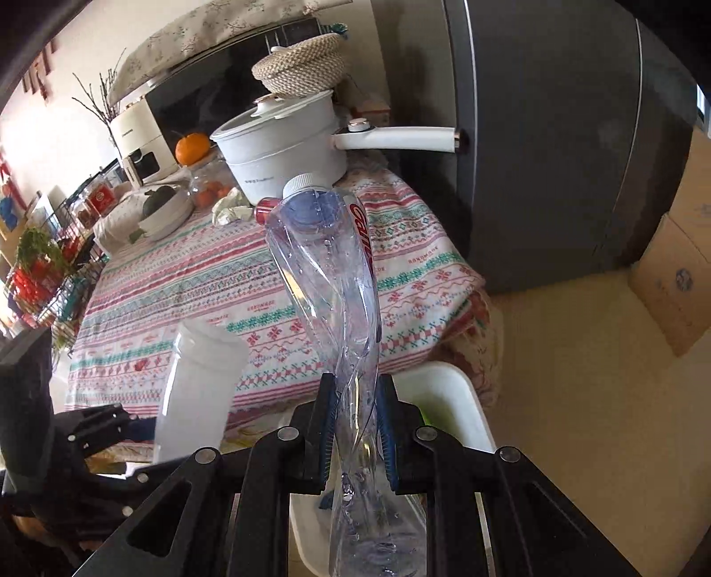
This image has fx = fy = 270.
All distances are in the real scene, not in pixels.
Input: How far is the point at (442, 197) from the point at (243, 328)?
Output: 47.6 cm
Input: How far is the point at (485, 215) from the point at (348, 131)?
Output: 27.2 cm
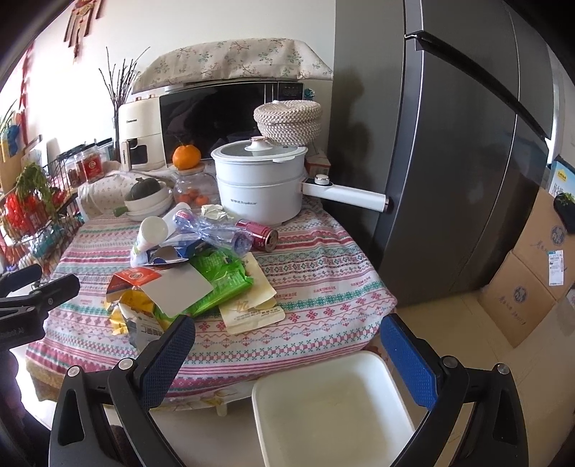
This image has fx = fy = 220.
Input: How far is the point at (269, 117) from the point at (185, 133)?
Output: 30.7 cm
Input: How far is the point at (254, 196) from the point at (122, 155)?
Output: 57.4 cm
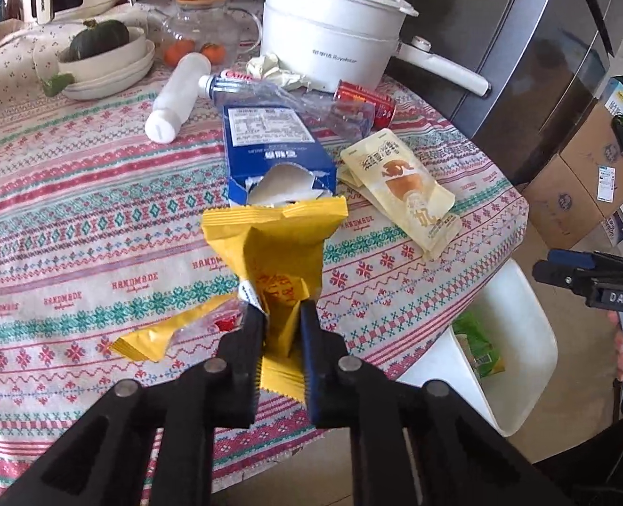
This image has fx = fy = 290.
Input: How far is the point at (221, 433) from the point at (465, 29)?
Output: 74.5 cm
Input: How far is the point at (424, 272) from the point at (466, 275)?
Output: 5.7 cm
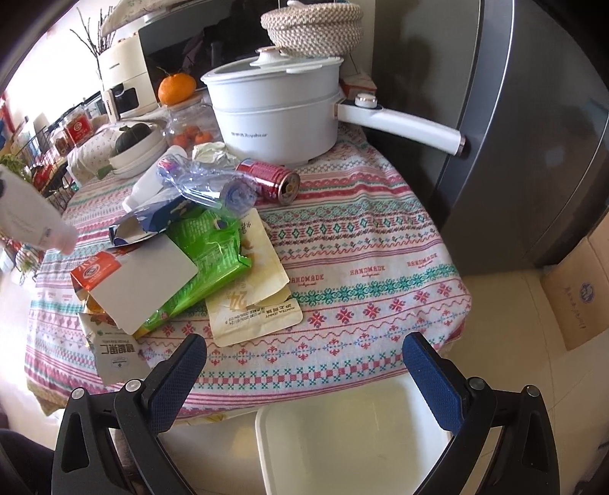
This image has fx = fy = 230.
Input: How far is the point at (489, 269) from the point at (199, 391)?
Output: 74.5 cm
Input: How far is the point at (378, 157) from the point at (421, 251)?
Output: 21.9 cm
